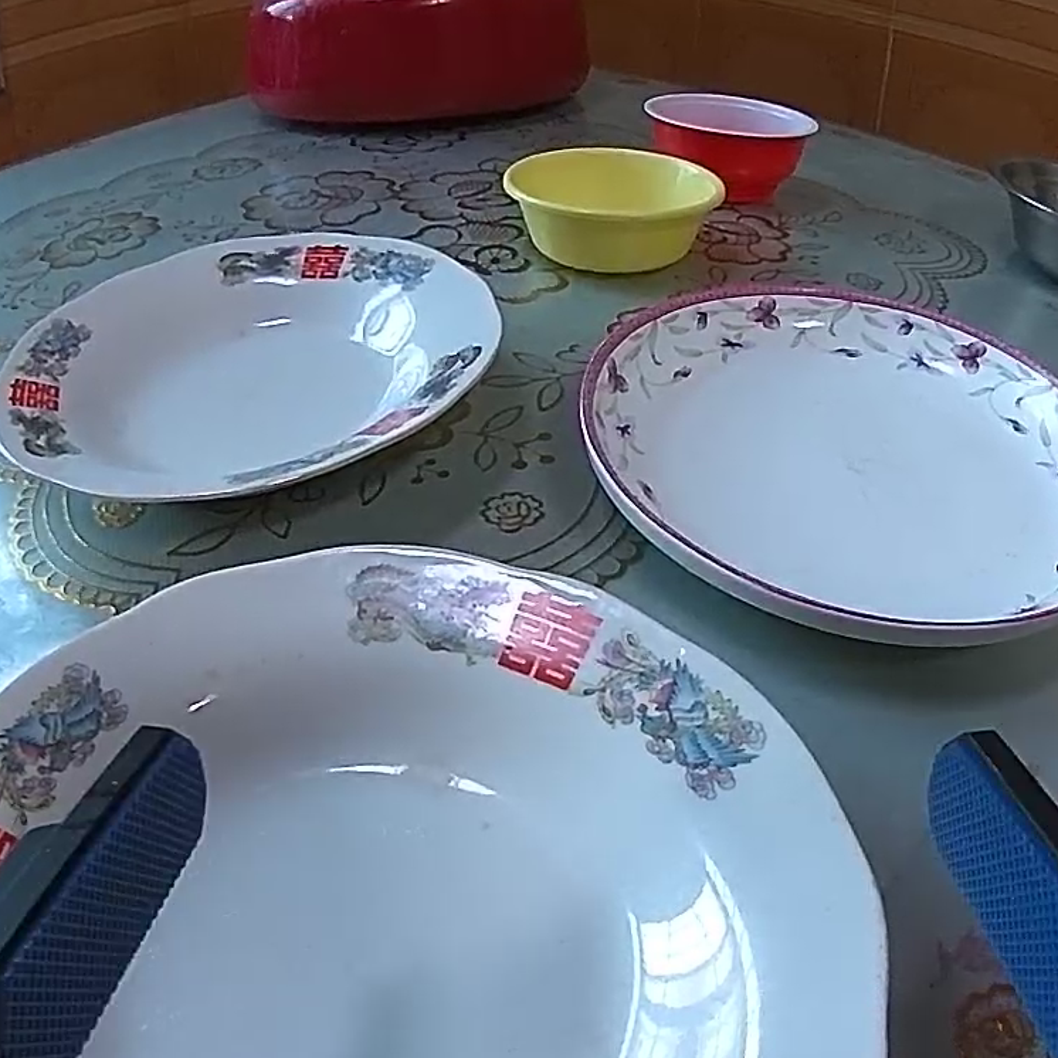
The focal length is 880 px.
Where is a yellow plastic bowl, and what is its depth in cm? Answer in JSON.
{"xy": [607, 226], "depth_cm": 43.6}
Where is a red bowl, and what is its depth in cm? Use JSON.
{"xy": [749, 142], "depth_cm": 53.1}
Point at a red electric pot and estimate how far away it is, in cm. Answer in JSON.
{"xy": [417, 20], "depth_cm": 65.1}
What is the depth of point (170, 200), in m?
0.58
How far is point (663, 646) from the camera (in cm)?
20.5
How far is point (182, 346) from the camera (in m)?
0.37
